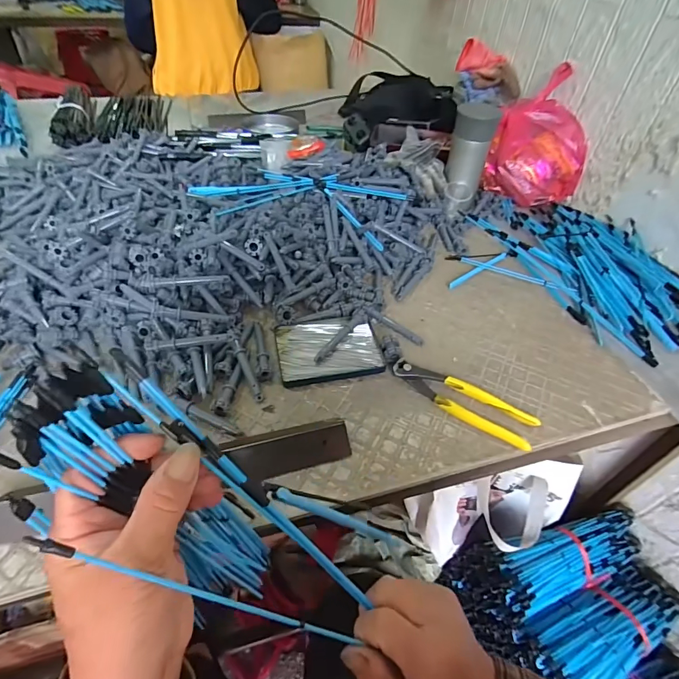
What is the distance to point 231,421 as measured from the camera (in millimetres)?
437

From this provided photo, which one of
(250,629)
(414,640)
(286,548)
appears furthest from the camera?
(286,548)

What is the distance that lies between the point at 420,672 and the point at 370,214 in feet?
1.916

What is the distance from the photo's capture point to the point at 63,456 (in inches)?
8.00

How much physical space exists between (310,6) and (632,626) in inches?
110.97

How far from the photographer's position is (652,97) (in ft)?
2.005

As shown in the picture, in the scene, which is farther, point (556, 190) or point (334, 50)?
point (334, 50)

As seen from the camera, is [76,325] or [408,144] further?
[408,144]

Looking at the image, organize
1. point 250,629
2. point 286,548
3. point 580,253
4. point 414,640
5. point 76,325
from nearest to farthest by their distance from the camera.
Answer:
point 414,640, point 76,325, point 580,253, point 250,629, point 286,548

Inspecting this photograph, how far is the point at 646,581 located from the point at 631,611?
0.245 ft

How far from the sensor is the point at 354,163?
0.756 m

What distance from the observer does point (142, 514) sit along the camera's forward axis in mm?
197

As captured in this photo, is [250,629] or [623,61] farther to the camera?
[250,629]

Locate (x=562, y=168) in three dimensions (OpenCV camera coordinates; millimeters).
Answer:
(406, -312, 736)

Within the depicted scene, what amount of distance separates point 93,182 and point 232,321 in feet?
1.379

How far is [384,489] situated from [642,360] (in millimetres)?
386

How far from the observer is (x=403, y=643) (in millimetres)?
248

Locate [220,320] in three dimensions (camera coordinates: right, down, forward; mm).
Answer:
(-148, -24, 502)

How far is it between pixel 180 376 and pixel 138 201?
337 millimetres

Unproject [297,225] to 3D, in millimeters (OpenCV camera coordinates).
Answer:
(-61, -165, 585)

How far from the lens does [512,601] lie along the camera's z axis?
2.123ft

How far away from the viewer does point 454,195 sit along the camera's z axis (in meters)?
0.747

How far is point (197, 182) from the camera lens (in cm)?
74.0
